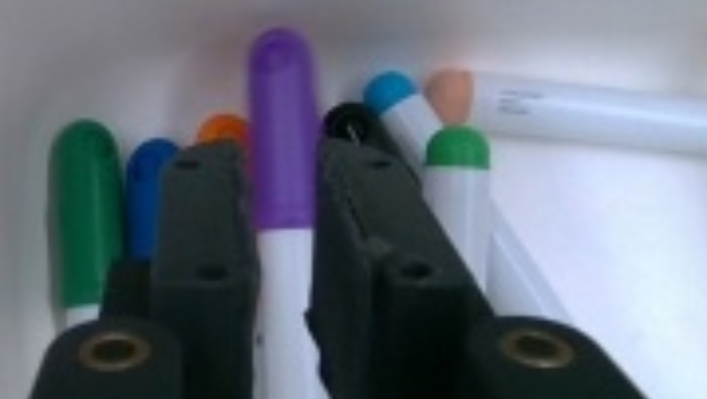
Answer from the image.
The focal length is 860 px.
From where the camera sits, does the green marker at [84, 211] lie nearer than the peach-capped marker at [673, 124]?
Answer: Yep
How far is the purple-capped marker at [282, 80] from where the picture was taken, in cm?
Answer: About 19.5 centimeters.
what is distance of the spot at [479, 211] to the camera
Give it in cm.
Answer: Depth: 20.1 centimeters.
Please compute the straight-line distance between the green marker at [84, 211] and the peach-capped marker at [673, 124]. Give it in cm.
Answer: Somewhere around 15.4 centimeters.
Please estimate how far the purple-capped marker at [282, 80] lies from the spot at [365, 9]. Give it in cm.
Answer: Around 2.7 centimeters.
